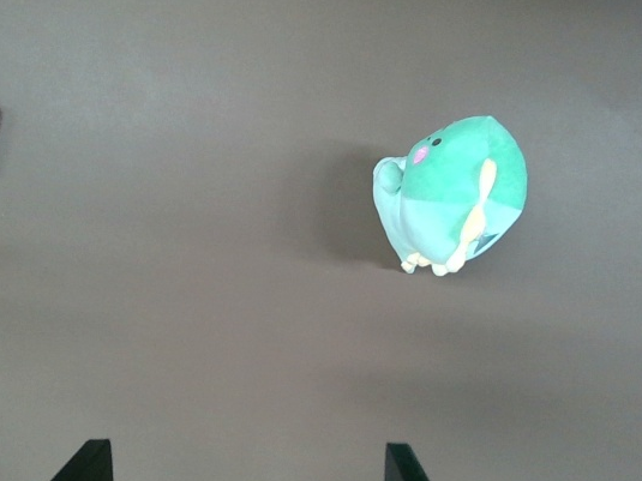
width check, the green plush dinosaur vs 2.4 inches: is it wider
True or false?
true
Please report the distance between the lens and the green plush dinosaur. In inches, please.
14.8
